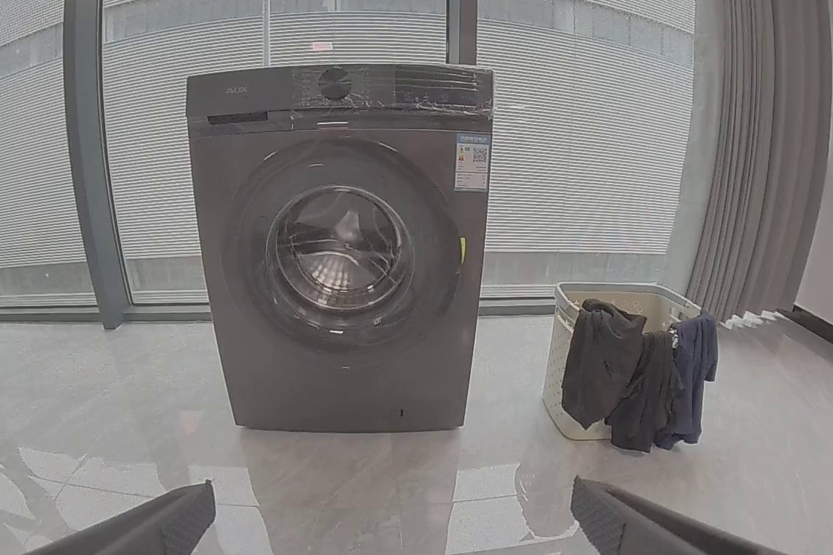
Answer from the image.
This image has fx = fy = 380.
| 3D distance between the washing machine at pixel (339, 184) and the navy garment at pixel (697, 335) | 0.876 m |
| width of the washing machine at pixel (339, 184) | 0.578 m |
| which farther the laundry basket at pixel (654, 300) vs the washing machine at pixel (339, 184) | the laundry basket |
